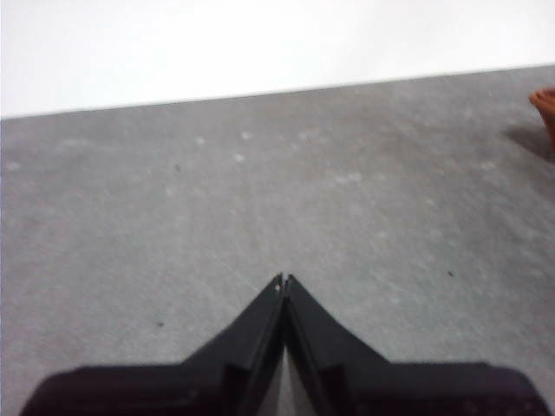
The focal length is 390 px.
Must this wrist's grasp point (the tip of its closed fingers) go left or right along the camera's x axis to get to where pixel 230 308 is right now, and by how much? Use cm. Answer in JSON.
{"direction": "left", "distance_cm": 3.8}

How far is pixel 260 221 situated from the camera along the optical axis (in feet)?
1.22

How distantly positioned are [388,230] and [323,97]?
397 mm

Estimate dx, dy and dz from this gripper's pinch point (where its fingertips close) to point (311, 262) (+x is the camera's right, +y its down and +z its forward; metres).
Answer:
(0.023, 0.017, 0.187)

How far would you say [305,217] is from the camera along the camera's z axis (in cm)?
37.6

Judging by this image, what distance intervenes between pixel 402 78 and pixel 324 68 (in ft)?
0.52

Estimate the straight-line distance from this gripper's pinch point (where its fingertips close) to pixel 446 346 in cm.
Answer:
16.5

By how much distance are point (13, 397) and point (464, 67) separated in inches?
33.33

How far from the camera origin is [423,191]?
408mm

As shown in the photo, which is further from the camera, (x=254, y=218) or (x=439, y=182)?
(x=439, y=182)

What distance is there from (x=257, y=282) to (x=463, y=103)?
501mm

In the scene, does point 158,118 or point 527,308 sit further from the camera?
point 158,118

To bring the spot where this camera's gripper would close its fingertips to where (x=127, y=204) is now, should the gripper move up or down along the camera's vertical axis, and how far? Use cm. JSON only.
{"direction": "up", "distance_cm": 3.1}

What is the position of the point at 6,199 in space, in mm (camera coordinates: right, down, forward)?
(-300, -9, 427)

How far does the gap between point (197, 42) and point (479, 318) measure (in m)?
0.60

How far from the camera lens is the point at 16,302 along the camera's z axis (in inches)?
11.60

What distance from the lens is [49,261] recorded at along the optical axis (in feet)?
1.10

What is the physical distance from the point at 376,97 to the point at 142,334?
55.2 cm

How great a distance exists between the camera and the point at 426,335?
0.837ft

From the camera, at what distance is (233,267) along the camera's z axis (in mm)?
318

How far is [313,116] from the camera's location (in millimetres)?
611

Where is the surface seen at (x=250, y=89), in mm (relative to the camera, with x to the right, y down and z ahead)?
(-62, -217, 719)

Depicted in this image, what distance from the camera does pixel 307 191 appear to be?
0.42 meters

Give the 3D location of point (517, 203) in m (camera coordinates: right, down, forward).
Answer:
(0.225, -0.005, 0.382)

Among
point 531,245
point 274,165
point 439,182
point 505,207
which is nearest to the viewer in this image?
point 531,245

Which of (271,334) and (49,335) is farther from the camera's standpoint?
(49,335)

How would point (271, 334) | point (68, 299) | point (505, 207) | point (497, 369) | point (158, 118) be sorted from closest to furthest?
point (497, 369)
point (271, 334)
point (68, 299)
point (505, 207)
point (158, 118)
